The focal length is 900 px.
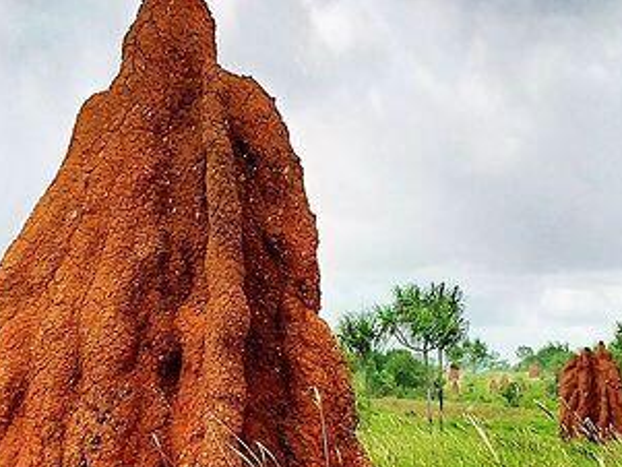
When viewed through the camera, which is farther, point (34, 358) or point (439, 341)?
point (439, 341)

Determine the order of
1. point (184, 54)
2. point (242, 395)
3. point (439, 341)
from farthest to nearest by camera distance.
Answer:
point (439, 341), point (184, 54), point (242, 395)

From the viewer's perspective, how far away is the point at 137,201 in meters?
7.20

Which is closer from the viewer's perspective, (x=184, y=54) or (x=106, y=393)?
(x=106, y=393)

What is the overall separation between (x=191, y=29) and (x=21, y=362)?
10.4 feet

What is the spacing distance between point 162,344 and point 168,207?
43.7 inches

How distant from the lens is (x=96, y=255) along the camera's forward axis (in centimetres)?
726

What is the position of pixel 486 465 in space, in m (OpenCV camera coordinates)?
(1.30, 1.73, 6.52)

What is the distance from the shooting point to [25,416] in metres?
6.85

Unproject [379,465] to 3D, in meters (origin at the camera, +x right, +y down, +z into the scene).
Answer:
(0.67, 2.29, 8.76)

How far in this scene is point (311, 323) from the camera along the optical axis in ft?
23.2

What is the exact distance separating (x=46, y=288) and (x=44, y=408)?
109 centimetres

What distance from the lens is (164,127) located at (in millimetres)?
7625

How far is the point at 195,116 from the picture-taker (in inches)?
305

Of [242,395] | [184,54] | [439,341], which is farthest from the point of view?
[439,341]

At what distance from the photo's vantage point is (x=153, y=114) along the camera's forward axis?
7.59m

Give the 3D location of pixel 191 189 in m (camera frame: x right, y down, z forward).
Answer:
(-0.95, -0.35, 7.39)

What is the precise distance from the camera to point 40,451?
6.66m

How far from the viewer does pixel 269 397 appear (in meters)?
6.83

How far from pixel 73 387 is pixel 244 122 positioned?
259 centimetres

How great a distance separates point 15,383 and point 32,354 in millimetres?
243

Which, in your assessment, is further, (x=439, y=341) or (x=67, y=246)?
(x=439, y=341)

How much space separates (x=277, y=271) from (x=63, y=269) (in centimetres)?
167
